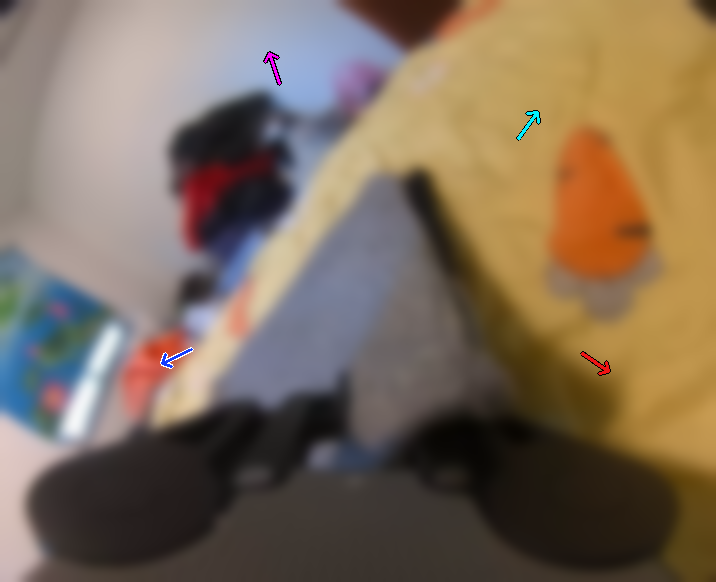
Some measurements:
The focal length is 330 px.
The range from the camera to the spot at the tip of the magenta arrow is 63 inches.
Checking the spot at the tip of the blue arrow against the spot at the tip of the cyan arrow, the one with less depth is the spot at the tip of the cyan arrow.
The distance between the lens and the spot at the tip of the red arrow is 3 inches.
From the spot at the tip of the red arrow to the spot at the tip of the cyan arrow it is 5 inches.
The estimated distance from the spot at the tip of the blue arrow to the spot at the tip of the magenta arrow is 74 inches.
